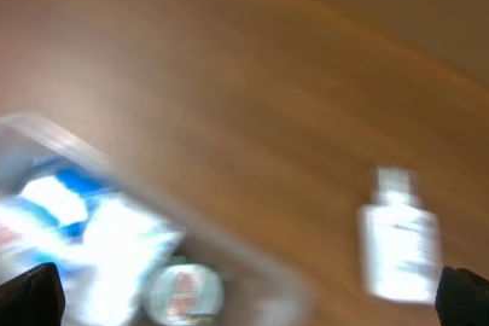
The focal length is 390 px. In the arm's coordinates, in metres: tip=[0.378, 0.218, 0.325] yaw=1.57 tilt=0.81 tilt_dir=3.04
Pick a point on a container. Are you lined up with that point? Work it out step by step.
Container: pixel (258, 324)
Spot straight below the gripper: (224, 292)
Gap right in the picture: about 0.036 m
Gap up in the picture: about -0.030 m
Picture right, in the arm's axes = (cos(yaw), sin(yaw)) = (cos(1.57), sin(1.57)) = (0.001, 1.000)
Picture up, in the arm's axes = (-sin(yaw), cos(yaw)) = (-1.000, 0.001)
Move = gap right * picture right + gap up * picture up = 0.036 * (0.001, 1.000) + (-0.030) * (-1.000, 0.001) = (0.030, 0.036) m
New position = tip + move = (0.378, 0.218) + (0.030, 0.036) = (0.408, 0.254) m
Distance to move = sqrt(0.030^2 + 0.036^2) = 0.047 m
Lined up (within 0.02 m)? 0.047 >= 0.02, so no
